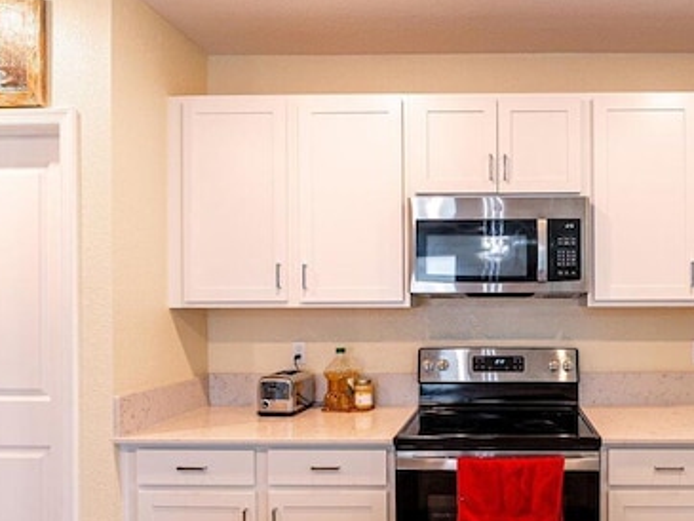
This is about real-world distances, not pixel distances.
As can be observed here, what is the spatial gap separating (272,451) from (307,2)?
68.5 inches

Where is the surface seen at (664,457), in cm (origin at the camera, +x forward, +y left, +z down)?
(229, -116, 72)

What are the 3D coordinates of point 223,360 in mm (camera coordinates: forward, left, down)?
(3292, 583, 485)

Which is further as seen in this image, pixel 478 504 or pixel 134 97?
pixel 134 97

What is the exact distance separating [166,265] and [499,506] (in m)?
1.70

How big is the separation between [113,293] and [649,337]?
2317 mm

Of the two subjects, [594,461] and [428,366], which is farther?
[428,366]

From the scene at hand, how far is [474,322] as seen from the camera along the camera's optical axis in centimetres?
310

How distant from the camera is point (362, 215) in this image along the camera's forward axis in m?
2.87

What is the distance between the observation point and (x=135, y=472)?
256cm

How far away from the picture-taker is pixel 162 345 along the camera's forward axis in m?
2.92

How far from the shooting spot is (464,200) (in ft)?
8.92

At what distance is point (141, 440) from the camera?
252cm

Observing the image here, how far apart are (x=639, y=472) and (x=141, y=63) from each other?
2.49 m

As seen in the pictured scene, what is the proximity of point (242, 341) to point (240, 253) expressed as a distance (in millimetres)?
547

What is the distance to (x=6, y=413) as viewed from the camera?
8.85 ft

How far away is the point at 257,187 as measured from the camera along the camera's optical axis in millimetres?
2940

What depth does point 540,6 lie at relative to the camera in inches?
104

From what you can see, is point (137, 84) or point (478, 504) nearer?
point (478, 504)

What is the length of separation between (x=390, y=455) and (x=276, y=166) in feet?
4.28

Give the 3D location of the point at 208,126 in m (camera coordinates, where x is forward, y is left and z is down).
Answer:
(2.98, 0.58, -0.56)
